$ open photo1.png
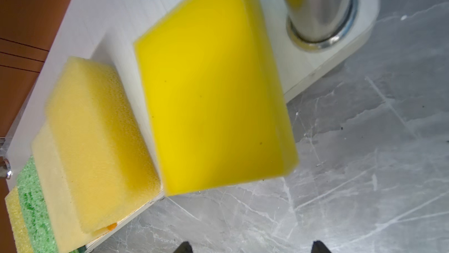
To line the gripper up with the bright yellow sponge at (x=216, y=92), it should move 1.6 centimeters to the left and 6.8 centimeters up.
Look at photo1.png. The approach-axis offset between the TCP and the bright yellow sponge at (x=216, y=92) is 3.0 centimeters.
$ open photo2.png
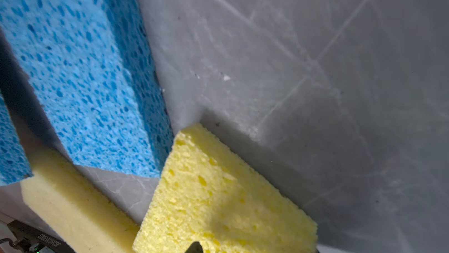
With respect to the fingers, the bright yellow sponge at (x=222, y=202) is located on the left.
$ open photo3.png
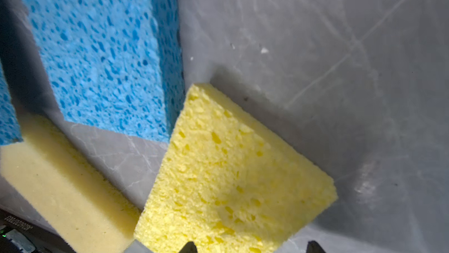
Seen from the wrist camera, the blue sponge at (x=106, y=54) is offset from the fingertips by 6.5 centimeters to the left.
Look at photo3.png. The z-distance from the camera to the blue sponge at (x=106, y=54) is 8.5 centimeters.
